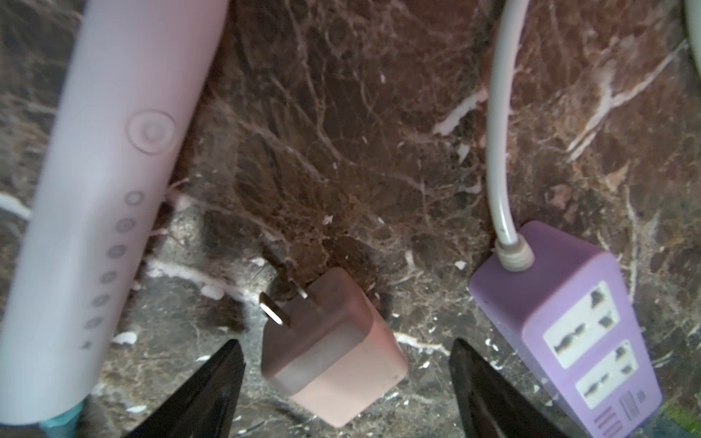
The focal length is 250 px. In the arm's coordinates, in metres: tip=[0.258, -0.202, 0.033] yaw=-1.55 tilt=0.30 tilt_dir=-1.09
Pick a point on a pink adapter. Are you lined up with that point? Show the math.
Pink adapter: at (333, 349)
Where the gripper would land: (344, 351)
Error right in the image ≈ -0.006 m
Error up in the image ≈ 0.010 m
Image right, in the arm's axes = (cos(yaw), sin(yaw)) = (cos(-1.55), sin(-1.55)) = (0.021, -1.000)
Image up, in the arm's axes = (-sin(yaw), cos(yaw)) = (1.000, 0.021)
Move = error right × image right + error up × image up = -0.006 × (0.021, -1.000) + 0.010 × (1.000, 0.021) = (0.010, 0.006) m
Target = tip + move = (0.258, -0.202) + (0.010, 0.006) = (0.268, -0.196) m
Length of the move = √(0.010² + 0.006²) = 0.012 m
Lined up (within 0.02 m)? 0.012 < 0.02, so yes
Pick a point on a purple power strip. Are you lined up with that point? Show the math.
Purple power strip: at (569, 322)
Where the gripper would land: (344, 351)
Error right in the image ≈ 0.095 m
Error up in the image ≈ 0.003 m
Image right, in the arm's axes = (cos(yaw), sin(yaw)) = (cos(-1.55), sin(-1.55)) = (0.021, -1.000)
Image up, in the arm's axes = (-sin(yaw), cos(yaw)) = (1.000, 0.021)
Move = error right × image right + error up × image up = 0.095 × (0.021, -1.000) + 0.003 × (1.000, 0.021) = (0.005, -0.095) m
Target = tip + move = (0.258, -0.202) + (0.005, -0.095) = (0.263, -0.297) m
Length of the move = √(0.005² + (-0.095)²) = 0.095 m
Lined up (within 0.02 m)? 0.095 ≥ 0.02, so no
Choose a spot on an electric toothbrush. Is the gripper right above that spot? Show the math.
Electric toothbrush: at (95, 190)
Where the gripper would land: (344, 351)
Error right in the image ≈ -0.062 m
Error up in the image ≈ 0.064 m
Image right, in the arm's axes = (cos(yaw), sin(yaw)) = (cos(-1.55), sin(-1.55)) = (0.021, -1.000)
Image up, in the arm's axes = (-sin(yaw), cos(yaw)) = (1.000, 0.021)
Move = error right × image right + error up × image up = -0.062 × (0.021, -1.000) + 0.064 × (1.000, 0.021) = (0.063, 0.063) m
Target = tip + move = (0.258, -0.202) + (0.063, 0.063) = (0.321, -0.139) m
Length of the move = √(0.063² + 0.063²) = 0.089 m
Lined up (within 0.02 m)? 0.089 ≥ 0.02, so no
